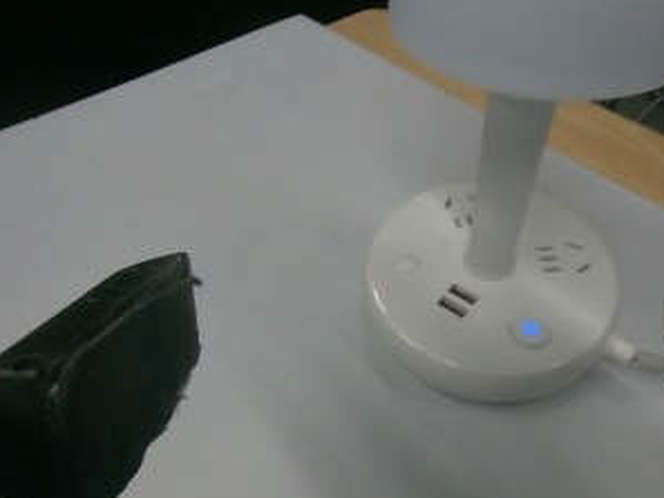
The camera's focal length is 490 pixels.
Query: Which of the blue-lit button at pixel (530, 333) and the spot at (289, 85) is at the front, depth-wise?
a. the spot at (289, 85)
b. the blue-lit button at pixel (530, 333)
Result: b. the blue-lit button at pixel (530, 333)
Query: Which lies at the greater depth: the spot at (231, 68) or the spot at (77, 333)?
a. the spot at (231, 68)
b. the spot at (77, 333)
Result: a. the spot at (231, 68)
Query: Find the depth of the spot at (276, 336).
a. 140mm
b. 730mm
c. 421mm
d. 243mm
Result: d. 243mm
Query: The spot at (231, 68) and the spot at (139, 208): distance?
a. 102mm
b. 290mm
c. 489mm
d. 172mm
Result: d. 172mm
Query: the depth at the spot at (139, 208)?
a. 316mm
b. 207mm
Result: a. 316mm
